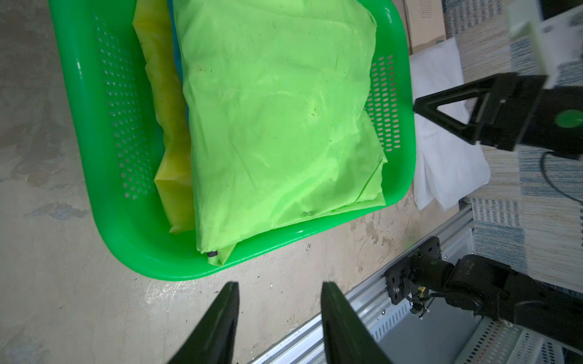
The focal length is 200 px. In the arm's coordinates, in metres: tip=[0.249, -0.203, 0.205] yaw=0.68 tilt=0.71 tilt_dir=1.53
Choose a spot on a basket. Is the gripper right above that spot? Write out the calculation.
Basket: at (82, 126)
Where the gripper would land: (236, 246)
Offset right in the image ≈ -0.096 m
Offset up in the image ≈ 0.082 m
Image right, in the arm's axes = (cos(yaw), sin(yaw)) = (cos(0.68), sin(0.68)) = (0.778, 0.629)
Image up, in the arm's axes = (-sin(yaw), cos(yaw)) = (-0.629, 0.778)
Move = offset right × image right + offset up × image up = -0.096 × (0.778, 0.629) + 0.082 × (-0.629, 0.778) = (-0.126, 0.003) m
Target = tip + move = (0.249, -0.203) + (-0.126, 0.003) = (0.123, -0.200) m
Length of the move = √((-0.126)² + 0.003²) = 0.126 m
Lined up (within 0.02 m)? 0.126 ≥ 0.02, so no
